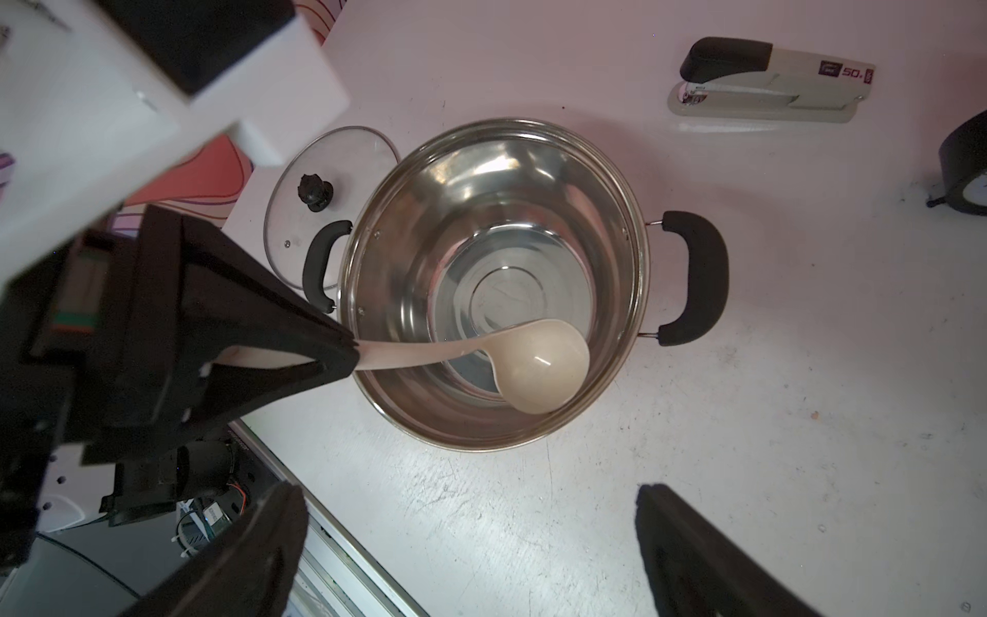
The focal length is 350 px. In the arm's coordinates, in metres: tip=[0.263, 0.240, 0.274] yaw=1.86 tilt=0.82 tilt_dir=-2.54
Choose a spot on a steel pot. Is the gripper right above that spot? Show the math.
Steel pot: at (498, 234)
Going straight down, the gripper lands at: (562, 447)
Gap right in the image ≈ -0.059 m
Gap up in the image ≈ 0.217 m
Image right, in the arm's axes = (cos(yaw), sin(yaw)) = (cos(1.86), sin(1.86)) = (-0.285, 0.958)
Image up, in the arm's axes = (-sin(yaw), cos(yaw)) = (-0.958, -0.285)
Move = gap right · image right + gap up · image up = -0.059 · (-0.285, 0.958) + 0.217 · (-0.958, -0.285) = (-0.191, -0.118) m
New position = tip + move = (0.263, 0.240) + (-0.191, -0.118) = (0.072, 0.122) m
Distance to move = √((-0.191)² + (-0.118)²) = 0.225 m
Lined up (within 0.02 m)? 0.225 ≥ 0.02, so no
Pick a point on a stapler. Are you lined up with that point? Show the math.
Stapler: at (755, 80)
Going straight down, the gripper lands at: (562, 447)
Gap right in the image ≈ 0.196 m
Gap up in the image ≈ 0.301 m
Image right, in the arm's axes = (cos(yaw), sin(yaw)) = (cos(1.86), sin(1.86)) = (-0.285, 0.958)
Image up, in the arm's axes = (-sin(yaw), cos(yaw)) = (-0.958, -0.285)
Move = gap right · image right + gap up · image up = 0.196 · (-0.285, 0.958) + 0.301 · (-0.958, -0.285) = (-0.344, 0.102) m
New position = tip + move = (0.263, 0.240) + (-0.344, 0.102) = (-0.081, 0.342) m
Distance to move = √((-0.344)² + 0.102²) = 0.359 m
Lined up (within 0.02 m)? 0.359 ≥ 0.02, so no
